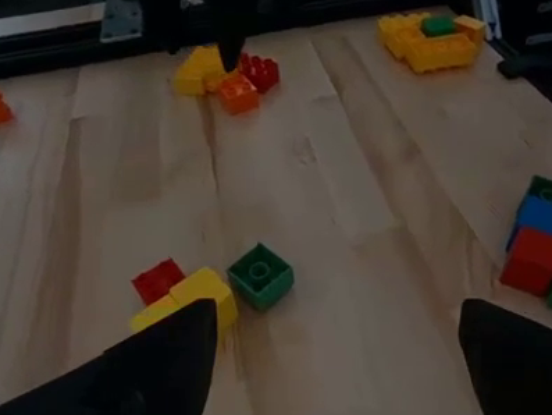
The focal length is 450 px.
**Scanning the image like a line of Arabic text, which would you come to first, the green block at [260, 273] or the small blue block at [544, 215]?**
The small blue block

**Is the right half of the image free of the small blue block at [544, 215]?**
No

